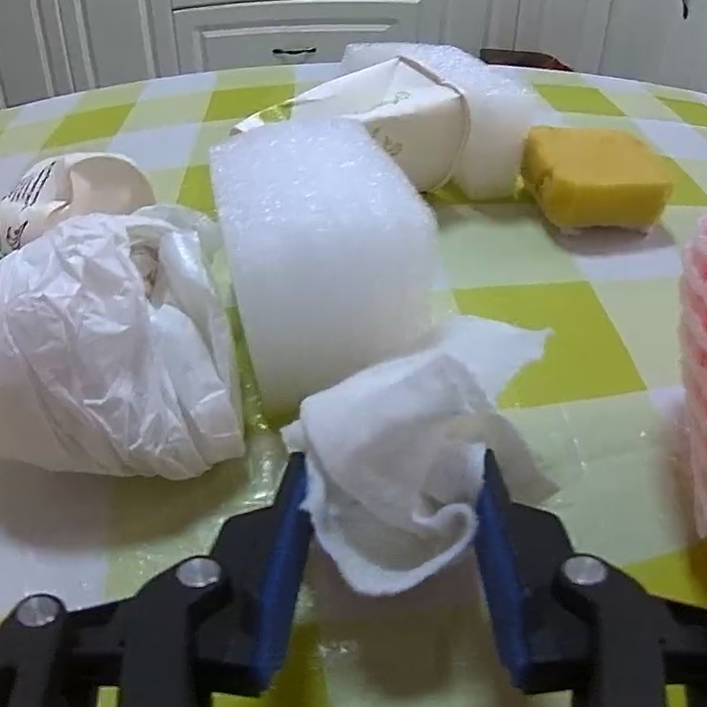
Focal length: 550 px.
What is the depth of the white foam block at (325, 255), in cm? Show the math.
Actual size ≈ 5.1 cm
Edges: (232, 279), (435, 228)
Apparent size = √((435 - 232)² + (279 - 228)²) = 209 px
Distance = focal length × actual size / apparent size = 550 × 5.1 / 209 = 13.4 cm
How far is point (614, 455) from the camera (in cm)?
15.6
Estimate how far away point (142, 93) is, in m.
0.350
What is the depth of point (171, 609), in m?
0.069
